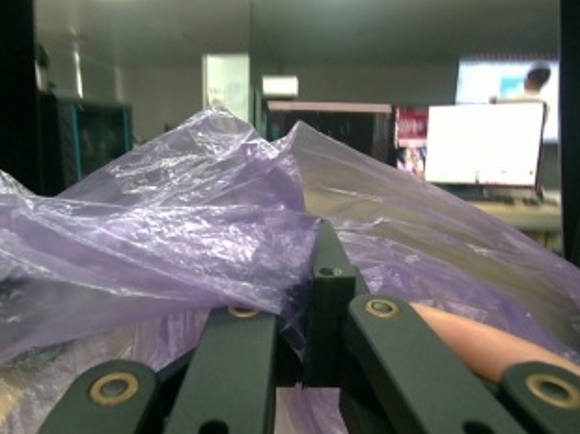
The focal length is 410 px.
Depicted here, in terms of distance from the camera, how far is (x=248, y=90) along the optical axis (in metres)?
4.64

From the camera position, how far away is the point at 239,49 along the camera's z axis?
4.28 m

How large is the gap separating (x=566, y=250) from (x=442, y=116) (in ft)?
2.81

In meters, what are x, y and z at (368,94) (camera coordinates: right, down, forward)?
(0.751, -1.199, 4.027)

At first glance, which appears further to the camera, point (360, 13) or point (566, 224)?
point (360, 13)

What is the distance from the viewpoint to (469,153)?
1.88 metres

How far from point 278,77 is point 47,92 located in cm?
332.5

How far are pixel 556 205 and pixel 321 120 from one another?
1028 mm

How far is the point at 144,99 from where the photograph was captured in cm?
434.3

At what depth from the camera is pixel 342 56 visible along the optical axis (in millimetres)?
4054

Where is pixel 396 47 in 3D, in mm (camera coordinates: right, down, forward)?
(976, -1577, 3858)

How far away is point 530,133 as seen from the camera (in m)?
1.79

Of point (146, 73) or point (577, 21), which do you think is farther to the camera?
point (146, 73)

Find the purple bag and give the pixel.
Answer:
(170, 228)

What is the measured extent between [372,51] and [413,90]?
54.8 centimetres

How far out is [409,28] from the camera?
3.78 m

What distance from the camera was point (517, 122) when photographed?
1795mm

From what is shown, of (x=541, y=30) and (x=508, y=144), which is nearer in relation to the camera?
(x=508, y=144)
